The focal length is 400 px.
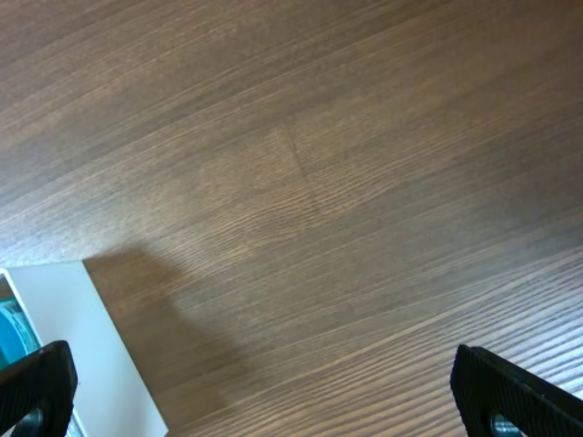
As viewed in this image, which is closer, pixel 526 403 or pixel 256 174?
pixel 526 403

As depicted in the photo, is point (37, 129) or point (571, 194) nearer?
point (571, 194)

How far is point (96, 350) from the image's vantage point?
32.8 cm

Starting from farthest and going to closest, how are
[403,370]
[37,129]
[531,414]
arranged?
[37,129], [403,370], [531,414]

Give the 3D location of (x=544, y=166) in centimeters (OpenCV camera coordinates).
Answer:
(22.9, -4.7, 36.5)

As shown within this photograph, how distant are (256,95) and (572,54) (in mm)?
293

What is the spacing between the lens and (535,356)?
1.168ft

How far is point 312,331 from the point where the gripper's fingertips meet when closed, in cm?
28.1

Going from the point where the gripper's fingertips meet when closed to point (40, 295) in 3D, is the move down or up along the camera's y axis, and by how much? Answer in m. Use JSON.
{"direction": "down", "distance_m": 0.026}

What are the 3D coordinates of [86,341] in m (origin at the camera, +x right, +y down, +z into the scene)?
(-0.172, 0.103, 0.321)

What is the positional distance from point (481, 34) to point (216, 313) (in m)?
0.36

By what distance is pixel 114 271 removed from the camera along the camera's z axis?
0.38 metres

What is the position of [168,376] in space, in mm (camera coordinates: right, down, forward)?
(-118, 151, 370)

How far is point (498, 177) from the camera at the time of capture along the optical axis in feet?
1.20

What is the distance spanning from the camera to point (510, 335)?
0.36 meters

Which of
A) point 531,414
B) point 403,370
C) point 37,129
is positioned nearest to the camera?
point 531,414

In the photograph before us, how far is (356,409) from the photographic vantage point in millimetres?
361

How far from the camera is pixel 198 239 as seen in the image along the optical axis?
1.231ft

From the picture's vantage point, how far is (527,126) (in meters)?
0.37

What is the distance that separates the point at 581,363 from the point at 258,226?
1.016 ft

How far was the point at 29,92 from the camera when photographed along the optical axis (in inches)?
15.42

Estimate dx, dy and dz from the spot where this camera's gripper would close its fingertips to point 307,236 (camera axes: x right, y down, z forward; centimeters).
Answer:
(2.0, -1.8, 27.6)

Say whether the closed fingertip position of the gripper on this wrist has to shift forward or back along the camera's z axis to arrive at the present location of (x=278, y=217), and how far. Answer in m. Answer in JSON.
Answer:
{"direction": "forward", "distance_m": 0.278}

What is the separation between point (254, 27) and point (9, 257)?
0.34 metres

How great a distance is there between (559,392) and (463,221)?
12.40 inches

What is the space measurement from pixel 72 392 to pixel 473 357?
0.09 meters
